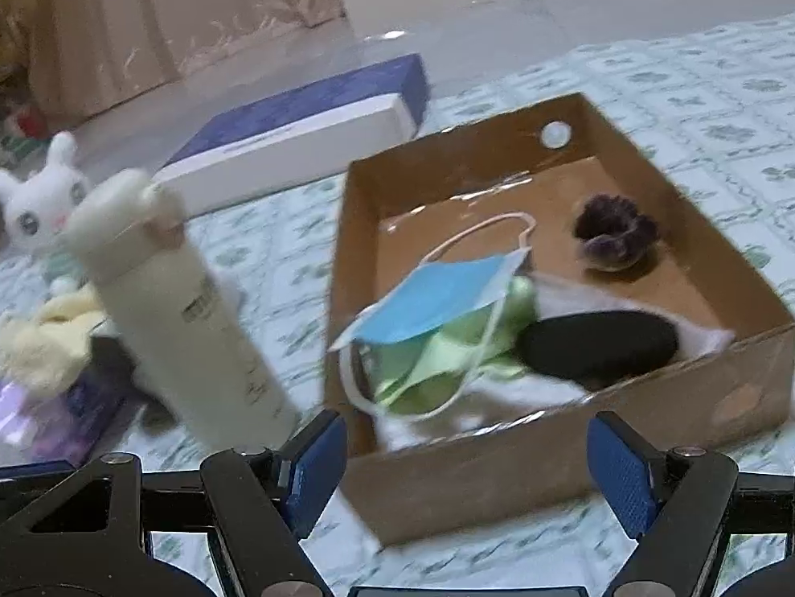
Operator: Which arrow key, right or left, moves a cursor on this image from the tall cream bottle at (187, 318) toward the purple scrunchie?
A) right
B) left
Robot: A
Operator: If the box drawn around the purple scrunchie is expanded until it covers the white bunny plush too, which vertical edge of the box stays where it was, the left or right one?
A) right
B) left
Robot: A
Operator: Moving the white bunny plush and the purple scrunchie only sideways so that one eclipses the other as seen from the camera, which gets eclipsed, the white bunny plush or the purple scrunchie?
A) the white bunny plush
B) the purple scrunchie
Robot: A
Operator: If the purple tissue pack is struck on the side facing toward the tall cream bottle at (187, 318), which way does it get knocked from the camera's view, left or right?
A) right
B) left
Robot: B
